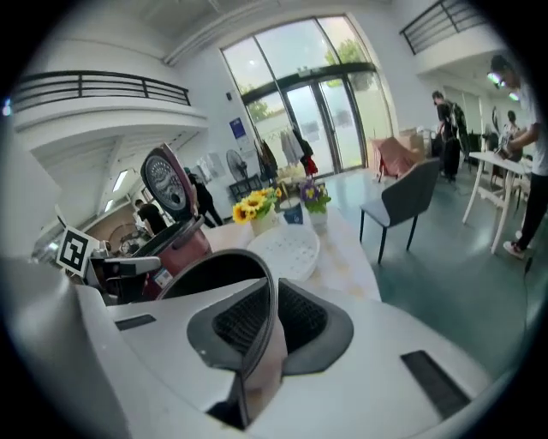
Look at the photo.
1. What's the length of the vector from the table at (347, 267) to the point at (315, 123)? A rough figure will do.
Best guess: 3.5 m.
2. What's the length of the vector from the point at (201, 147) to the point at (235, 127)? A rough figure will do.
Best guess: 1.1 m.
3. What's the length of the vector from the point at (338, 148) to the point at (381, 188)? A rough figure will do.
Best guess: 1.6 m.
